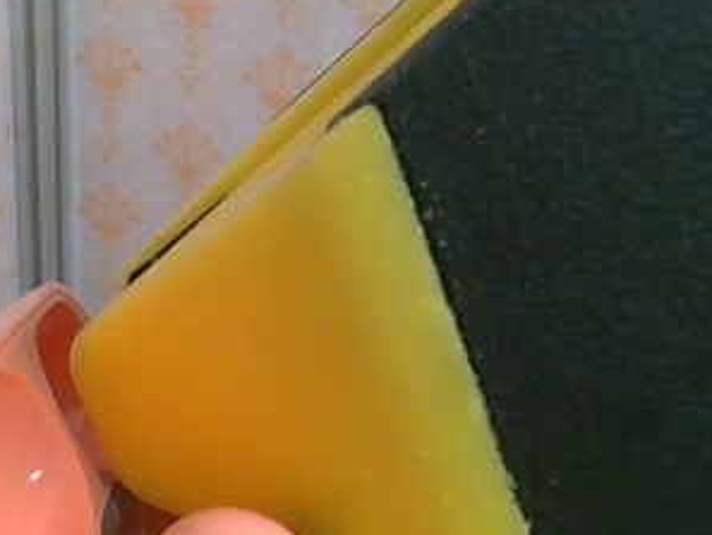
<question>How far off is the point at (248, 334) from whoever took this picture, in centimetres?</question>
<answer>Depth: 6.6 cm.</answer>
<question>Which is closer: the point at (80, 284), the point at (51, 457)?</question>
<answer>The point at (51, 457) is closest.</answer>
<question>For this image, determine the depth of the point at (173, 82). Give it in centimetres.</question>
<answer>Its depth is about 71.0 cm.</answer>
<question>Tell me the distance from the viewpoint to the point at (293, 344). Give it in centimetres.</question>
<answer>It's roughly 6.4 cm from the lens.</answer>
<question>For this image, determine the depth of the point at (284, 269). Give it in centimetres.</question>
<answer>It's about 6.2 cm away.</answer>
<question>Find the depth of the point at (372, 406). Give it in centimetres.</question>
<answer>Its depth is about 6.2 cm.</answer>
<question>Between the point at (173, 82) and the point at (80, 284), how far is it, in centimetres?</question>
<answer>I'd say 20.1 cm.</answer>
